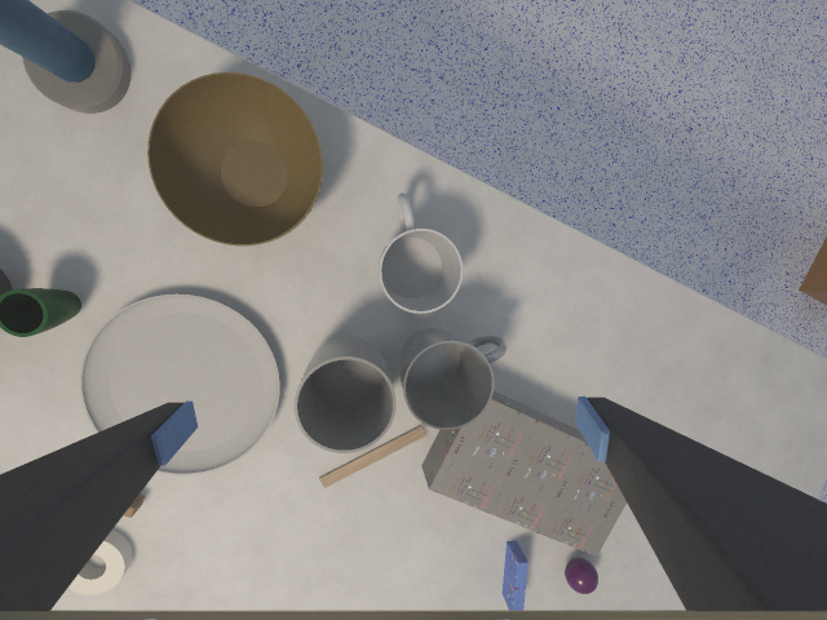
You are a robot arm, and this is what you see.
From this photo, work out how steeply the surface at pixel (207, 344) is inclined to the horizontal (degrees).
0°
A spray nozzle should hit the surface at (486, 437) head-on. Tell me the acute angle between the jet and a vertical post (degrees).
0°
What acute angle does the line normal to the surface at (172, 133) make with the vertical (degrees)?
70°
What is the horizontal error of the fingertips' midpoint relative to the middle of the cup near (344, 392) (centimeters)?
12cm
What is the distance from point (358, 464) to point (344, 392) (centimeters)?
9cm
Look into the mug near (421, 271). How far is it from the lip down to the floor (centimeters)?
7cm
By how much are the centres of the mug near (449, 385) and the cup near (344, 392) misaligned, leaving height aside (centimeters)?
10cm
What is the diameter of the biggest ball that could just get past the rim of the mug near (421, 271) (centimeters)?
8cm
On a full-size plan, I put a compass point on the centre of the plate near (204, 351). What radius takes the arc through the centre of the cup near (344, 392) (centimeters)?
18cm
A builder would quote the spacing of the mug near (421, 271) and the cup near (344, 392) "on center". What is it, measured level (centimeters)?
15cm
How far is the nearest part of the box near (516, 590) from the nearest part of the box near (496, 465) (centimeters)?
5cm
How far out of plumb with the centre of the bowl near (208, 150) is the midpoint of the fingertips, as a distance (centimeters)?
16cm
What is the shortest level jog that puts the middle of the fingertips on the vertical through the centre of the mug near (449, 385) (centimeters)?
13cm
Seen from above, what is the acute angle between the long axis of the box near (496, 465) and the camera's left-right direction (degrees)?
27°
